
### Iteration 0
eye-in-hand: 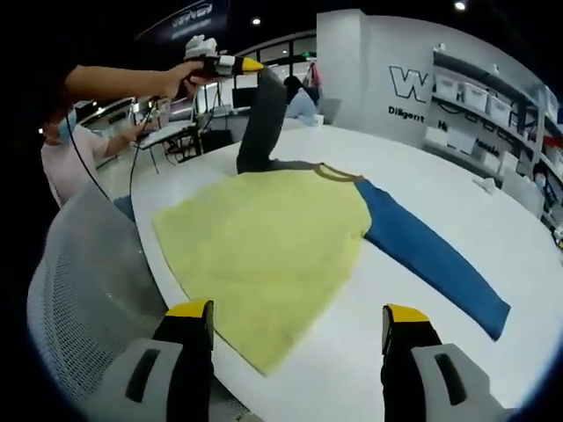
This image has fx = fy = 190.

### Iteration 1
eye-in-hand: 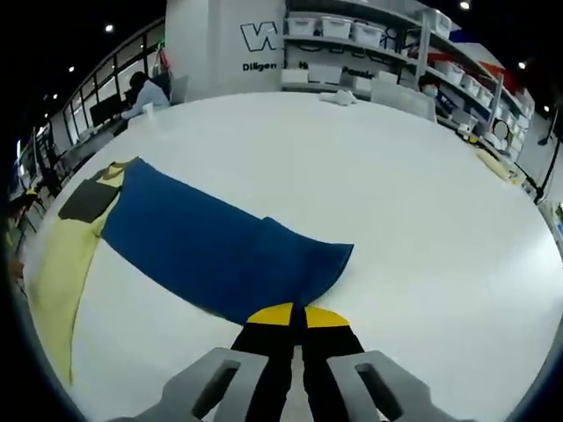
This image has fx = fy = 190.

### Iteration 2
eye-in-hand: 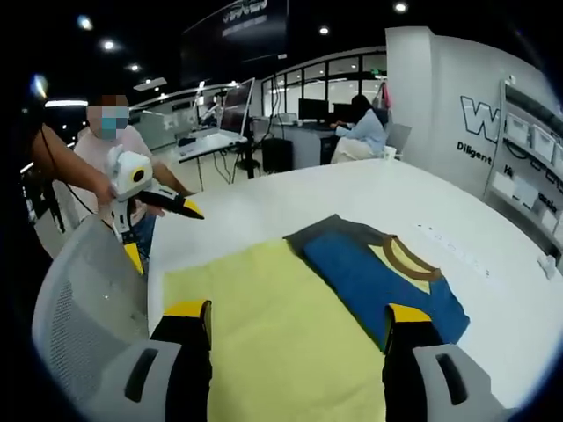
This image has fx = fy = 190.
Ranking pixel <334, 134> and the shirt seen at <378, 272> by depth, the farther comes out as pixel <334, 134>.
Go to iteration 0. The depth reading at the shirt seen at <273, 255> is 10 in.
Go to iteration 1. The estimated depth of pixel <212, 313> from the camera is 5 in.
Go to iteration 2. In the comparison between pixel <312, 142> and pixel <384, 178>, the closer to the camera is pixel <384, 178>.
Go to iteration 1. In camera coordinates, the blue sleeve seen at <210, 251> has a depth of 6 in.
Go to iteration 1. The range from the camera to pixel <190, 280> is 5 in.
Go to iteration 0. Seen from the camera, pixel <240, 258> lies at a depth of 10 in.
